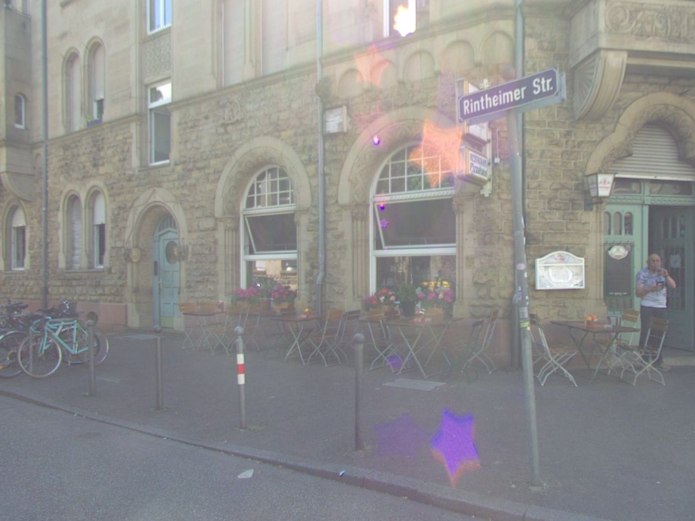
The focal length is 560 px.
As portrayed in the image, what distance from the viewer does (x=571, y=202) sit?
818 centimetres

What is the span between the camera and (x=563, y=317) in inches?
320

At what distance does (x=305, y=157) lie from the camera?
10.6m

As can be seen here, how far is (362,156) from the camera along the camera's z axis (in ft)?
32.4

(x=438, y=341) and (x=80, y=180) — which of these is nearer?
(x=438, y=341)

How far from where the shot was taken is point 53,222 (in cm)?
1672

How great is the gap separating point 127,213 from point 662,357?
12.3 metres

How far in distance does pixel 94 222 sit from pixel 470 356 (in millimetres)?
11705

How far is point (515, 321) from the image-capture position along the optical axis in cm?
825

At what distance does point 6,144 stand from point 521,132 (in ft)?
56.6

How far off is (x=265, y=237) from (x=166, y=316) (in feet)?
11.7

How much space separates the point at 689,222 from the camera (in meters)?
8.96

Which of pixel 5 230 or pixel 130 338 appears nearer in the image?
pixel 130 338

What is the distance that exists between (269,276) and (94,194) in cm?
702

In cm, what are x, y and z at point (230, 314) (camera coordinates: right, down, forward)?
(-208, 94, 1009)

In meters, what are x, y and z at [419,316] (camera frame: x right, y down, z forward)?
(1.05, 0.79, 8.07)

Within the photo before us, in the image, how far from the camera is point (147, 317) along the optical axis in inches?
563

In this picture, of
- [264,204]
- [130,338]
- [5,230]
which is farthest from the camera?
[5,230]

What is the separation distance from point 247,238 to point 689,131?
8634 mm

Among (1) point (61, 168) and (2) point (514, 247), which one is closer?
(2) point (514, 247)

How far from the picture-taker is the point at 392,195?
387 inches

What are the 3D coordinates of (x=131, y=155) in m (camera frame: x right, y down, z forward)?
(-5.36, -2.54, 14.33)

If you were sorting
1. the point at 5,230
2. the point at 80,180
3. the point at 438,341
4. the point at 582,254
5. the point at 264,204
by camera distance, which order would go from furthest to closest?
the point at 5,230 → the point at 80,180 → the point at 264,204 → the point at 438,341 → the point at 582,254
